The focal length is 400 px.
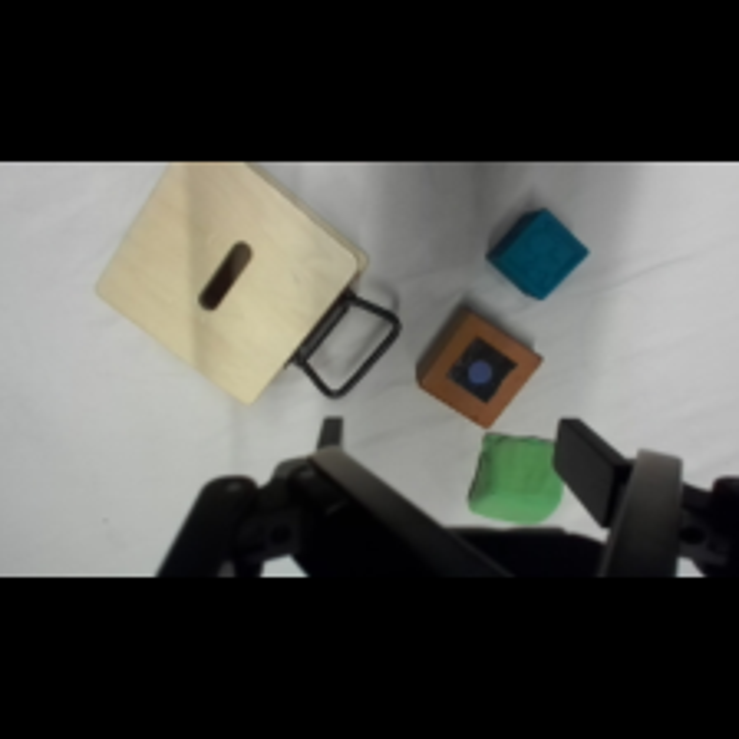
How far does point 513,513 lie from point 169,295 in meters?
0.389

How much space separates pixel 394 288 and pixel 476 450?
203 mm

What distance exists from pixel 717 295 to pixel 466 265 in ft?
0.812

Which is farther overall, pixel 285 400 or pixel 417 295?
pixel 285 400

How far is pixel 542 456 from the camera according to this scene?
1.394 ft

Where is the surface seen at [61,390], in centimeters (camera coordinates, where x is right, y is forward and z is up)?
(-35.1, 45.1, -1.9)

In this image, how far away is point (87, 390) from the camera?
450mm

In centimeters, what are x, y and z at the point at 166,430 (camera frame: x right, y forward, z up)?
(-23.6, 46.0, -6.5)

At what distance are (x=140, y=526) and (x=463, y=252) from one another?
50.2 centimetres

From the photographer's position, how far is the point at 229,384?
328 millimetres

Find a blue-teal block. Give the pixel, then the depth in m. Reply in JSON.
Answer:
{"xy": [536, 252], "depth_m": 0.347}

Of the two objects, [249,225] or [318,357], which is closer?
[249,225]

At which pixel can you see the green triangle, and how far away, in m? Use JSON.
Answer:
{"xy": [516, 480], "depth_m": 0.416}

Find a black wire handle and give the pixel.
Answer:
(348, 348)

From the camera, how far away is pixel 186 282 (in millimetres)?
306

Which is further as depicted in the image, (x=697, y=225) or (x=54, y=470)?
(x=54, y=470)

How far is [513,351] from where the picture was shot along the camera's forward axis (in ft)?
1.244

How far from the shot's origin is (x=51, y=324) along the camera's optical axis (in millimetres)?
430

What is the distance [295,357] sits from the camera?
371mm

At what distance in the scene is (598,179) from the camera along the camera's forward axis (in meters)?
0.369
